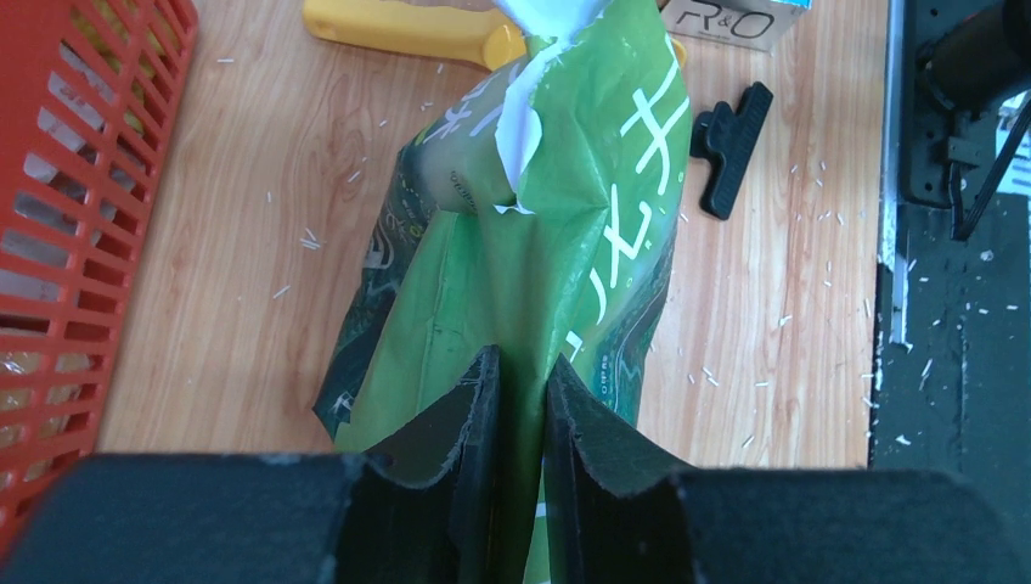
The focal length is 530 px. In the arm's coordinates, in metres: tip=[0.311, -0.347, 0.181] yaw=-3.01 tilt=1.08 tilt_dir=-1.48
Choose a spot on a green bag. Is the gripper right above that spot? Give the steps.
Green bag: pixel (520, 256)
Spot straight below the gripper: (519, 358)
Error right in the picture ≈ -0.002 m
Error up in the picture ≈ 0.024 m
Picture right, in the arm's axes = (cos(yaw), sin(yaw)) = (cos(-3.01), sin(-3.01)) = (-0.991, -0.131)
Picture up, in the arm's axes = (-sin(yaw), cos(yaw)) = (0.131, -0.991)
Move = error right · picture right + error up · picture up = -0.002 · (-0.991, -0.131) + 0.024 · (0.131, -0.991) = (0.005, -0.024) m
Goal = tip + move = (0.311, -0.347) + (0.005, -0.024) = (0.316, -0.371) m
Length of the move = √(0.005² + (-0.024)²) = 0.025 m
Lined up (within 0.02 m)? 0.025 ≥ 0.02, so no
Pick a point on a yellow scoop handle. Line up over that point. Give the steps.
Yellow scoop handle: pixel (431, 31)
Spot straight below the gripper: (519, 358)
Error right in the picture ≈ -0.044 m
Error up in the picture ≈ 0.201 m
Picture right, in the arm's axes = (cos(yaw), sin(yaw)) = (cos(-3.01), sin(-3.01)) = (-0.991, -0.131)
Picture up, in the arm's axes = (-sin(yaw), cos(yaw)) = (0.131, -0.991)
Move = error right · picture right + error up · picture up = -0.044 · (-0.991, -0.131) + 0.201 · (0.131, -0.991) = (0.070, -0.193) m
Goal = tip + move = (0.311, -0.347) + (0.070, -0.193) = (0.381, -0.540) m
Length of the move = √(0.070² + (-0.193)²) = 0.205 m
Lined up before the move (within 0.02 m)? 0.205 ≥ 0.02, so no
